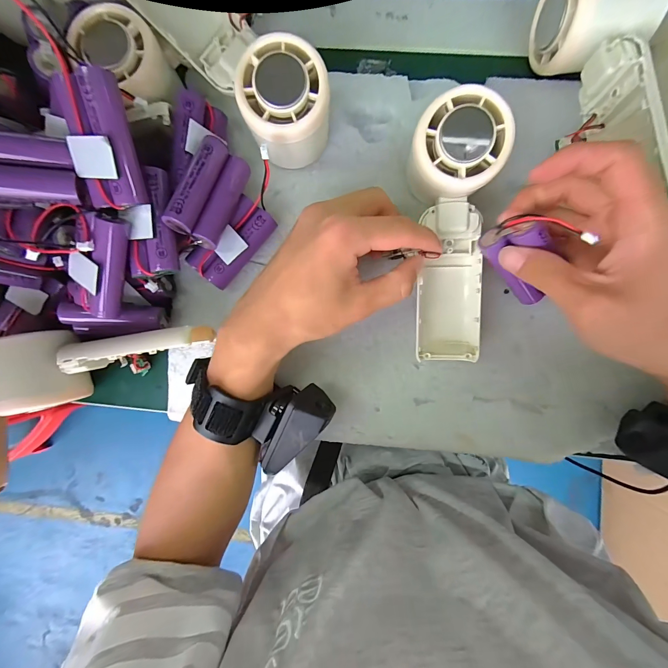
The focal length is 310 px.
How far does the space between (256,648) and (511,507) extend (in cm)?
23.3

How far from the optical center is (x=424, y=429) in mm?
248

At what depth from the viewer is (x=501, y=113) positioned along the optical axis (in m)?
0.179

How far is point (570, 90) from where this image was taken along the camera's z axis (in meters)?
0.215

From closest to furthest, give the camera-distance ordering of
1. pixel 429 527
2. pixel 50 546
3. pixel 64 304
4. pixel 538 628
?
pixel 538 628 < pixel 64 304 < pixel 429 527 < pixel 50 546

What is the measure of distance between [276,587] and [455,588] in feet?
0.426

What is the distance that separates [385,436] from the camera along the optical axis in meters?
0.251

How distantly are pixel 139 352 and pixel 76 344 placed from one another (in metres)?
0.041

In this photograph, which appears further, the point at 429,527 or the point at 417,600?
the point at 429,527

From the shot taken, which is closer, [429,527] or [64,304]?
[64,304]

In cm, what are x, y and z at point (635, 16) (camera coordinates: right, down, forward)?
(17.9, -18.8, 18.6)

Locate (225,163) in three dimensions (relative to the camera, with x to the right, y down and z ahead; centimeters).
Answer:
(-7.5, -11.7, 21.5)

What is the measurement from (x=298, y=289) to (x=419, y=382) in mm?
127

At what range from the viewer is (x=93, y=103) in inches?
6.52

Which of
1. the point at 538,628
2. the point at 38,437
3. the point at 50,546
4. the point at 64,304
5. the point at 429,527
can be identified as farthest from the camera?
the point at 50,546

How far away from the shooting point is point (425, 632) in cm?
17.0

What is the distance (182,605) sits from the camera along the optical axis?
8.04 inches

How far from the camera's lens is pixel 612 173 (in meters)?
0.152

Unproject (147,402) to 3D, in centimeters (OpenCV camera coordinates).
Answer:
(-16.0, 5.8, 26.9)

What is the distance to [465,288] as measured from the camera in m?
0.222

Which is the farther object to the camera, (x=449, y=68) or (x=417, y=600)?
(x=449, y=68)

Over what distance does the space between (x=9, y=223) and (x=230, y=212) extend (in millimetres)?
128

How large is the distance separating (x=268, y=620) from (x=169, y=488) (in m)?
0.114
